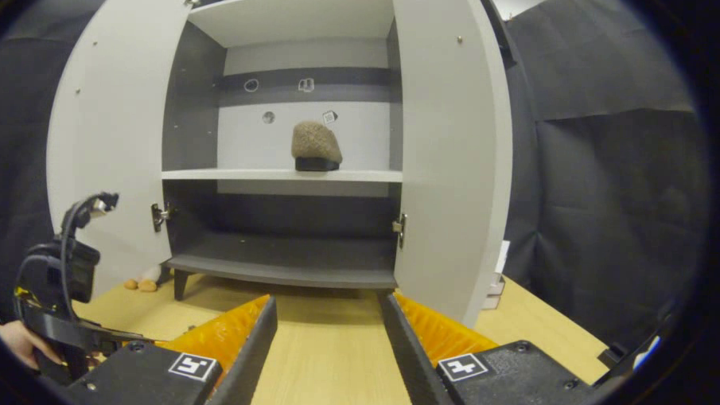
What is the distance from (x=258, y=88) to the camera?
2.016 feet

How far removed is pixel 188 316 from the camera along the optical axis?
386 millimetres

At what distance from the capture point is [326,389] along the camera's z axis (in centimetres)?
26.3

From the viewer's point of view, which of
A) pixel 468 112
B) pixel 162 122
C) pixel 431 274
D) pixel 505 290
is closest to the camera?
pixel 468 112

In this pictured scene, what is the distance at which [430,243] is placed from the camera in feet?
0.85

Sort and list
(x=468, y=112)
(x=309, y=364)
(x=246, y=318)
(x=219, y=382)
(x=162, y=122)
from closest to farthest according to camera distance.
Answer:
(x=219, y=382) < (x=246, y=318) < (x=468, y=112) < (x=309, y=364) < (x=162, y=122)

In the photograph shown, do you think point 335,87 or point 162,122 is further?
point 335,87

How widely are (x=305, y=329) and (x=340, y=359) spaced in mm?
106

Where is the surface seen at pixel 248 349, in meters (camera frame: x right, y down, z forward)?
(-0.045, 0.072, 0.084)

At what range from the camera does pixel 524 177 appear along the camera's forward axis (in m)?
0.92

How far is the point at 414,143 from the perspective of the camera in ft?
1.06

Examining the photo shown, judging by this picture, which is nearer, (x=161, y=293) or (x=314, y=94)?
(x=161, y=293)

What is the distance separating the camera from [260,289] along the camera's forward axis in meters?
0.55

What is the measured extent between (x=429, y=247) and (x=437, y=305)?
0.237 feet

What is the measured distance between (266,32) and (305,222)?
2.060 feet

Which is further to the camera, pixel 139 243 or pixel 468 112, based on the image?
pixel 139 243

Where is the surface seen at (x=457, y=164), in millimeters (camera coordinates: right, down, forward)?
(83, -36, 201)

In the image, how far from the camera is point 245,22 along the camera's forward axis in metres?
0.45

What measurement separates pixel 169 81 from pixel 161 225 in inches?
13.88

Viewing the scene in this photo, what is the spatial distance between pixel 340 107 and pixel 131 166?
1.720 ft

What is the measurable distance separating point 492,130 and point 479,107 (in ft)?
0.09

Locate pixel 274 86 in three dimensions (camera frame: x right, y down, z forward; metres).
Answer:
(-0.229, -0.371, 0.616)

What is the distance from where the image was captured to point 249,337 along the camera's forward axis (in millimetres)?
94
